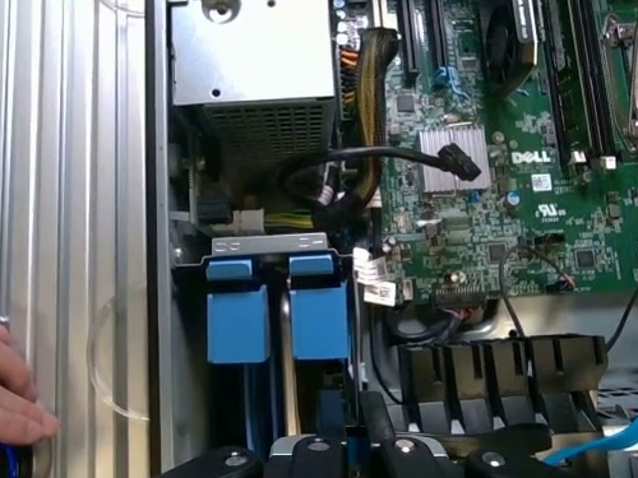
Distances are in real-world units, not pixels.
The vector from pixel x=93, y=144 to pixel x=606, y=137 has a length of 14 inches.
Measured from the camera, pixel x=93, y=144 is 14 inches away.
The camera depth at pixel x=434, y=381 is 10 inches.
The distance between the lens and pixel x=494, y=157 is 13 inches.
